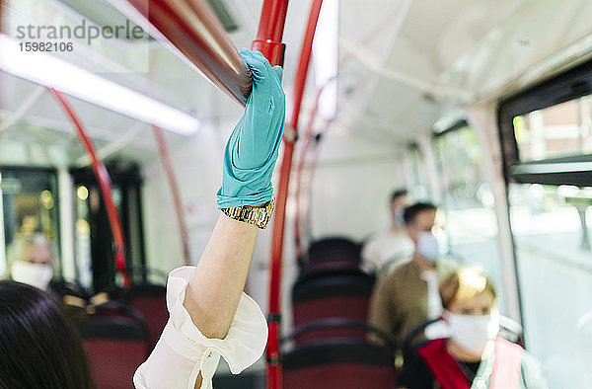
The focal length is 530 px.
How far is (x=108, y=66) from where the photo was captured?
6.51 feet

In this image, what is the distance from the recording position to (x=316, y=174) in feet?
25.8

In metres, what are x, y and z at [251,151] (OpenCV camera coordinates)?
(-0.07, -0.06, 0.78)

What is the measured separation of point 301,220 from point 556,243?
214 inches

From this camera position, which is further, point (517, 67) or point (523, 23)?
point (517, 67)

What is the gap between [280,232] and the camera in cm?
165

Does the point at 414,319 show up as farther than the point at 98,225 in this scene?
No

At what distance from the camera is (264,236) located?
6539mm

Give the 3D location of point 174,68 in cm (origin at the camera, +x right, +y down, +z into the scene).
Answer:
(-50, -52, 218)

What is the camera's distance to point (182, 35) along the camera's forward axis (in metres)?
0.52

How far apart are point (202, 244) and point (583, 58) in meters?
1.40

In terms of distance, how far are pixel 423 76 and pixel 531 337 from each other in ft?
4.69

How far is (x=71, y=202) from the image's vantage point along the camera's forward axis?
4.16m

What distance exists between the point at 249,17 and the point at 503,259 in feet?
6.57

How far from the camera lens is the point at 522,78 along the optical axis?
2.07 meters

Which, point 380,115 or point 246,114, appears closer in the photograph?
point 246,114

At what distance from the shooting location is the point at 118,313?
9.34 ft

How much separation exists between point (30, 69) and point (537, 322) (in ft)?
8.03

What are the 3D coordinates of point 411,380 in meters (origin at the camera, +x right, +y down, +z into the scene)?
(0.48, 0.77, 2.19)

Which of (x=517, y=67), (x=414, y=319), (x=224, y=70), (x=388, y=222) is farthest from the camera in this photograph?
(x=388, y=222)

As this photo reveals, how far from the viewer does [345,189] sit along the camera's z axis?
781cm

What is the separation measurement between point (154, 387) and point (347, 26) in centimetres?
154

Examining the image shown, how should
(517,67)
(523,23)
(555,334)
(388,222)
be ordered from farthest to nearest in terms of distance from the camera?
(388,222)
(555,334)
(517,67)
(523,23)
